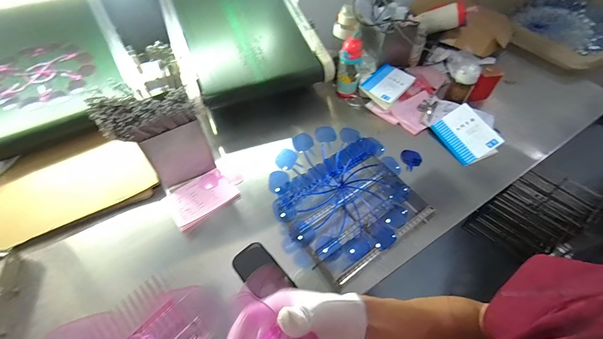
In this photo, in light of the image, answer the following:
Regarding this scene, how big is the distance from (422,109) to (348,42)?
0.344 metres

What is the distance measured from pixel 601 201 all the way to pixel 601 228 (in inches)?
4.69

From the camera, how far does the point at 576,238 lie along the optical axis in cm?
130.2

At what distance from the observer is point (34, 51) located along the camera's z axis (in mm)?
926

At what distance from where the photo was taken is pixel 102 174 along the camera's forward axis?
819 millimetres

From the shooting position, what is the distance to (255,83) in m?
0.919

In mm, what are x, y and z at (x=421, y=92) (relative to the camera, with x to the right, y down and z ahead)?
(427, -275, 1006)

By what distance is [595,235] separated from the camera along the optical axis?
127.5 centimetres

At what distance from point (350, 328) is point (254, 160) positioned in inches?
25.46

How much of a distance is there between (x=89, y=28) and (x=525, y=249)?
2.212m

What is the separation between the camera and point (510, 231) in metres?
1.460

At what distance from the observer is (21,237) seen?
0.702 m

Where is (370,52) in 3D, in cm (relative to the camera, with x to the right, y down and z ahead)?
(25.6, -43.4, 104.3)

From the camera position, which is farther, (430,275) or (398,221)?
(430,275)

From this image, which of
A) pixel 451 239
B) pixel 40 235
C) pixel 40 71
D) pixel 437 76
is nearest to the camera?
pixel 40 235

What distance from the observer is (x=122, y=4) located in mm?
1062

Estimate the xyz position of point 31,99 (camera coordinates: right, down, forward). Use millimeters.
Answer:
(-781, -203, 821)

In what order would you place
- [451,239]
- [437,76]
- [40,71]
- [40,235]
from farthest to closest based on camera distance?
[451,239] > [437,76] > [40,71] > [40,235]

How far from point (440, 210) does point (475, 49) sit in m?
0.985

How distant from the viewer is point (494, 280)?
1461mm

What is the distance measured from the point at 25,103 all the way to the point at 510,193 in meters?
1.917

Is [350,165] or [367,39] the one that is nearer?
[350,165]

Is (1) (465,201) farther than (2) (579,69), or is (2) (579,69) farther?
(1) (465,201)
